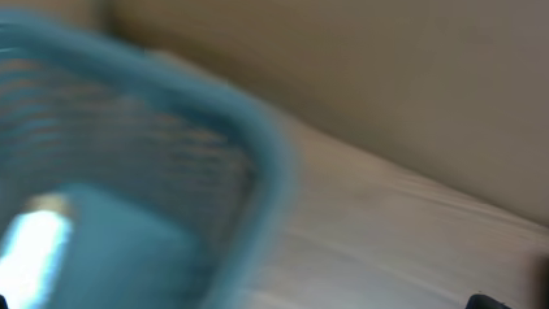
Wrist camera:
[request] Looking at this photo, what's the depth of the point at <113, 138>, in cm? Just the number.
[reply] 42.5
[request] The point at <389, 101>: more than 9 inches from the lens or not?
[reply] yes
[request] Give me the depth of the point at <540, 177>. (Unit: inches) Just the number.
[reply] 22.9
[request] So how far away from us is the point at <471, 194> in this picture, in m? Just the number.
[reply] 0.663
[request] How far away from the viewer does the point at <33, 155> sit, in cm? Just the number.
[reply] 46.7
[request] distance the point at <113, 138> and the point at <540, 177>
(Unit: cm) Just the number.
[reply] 53.6
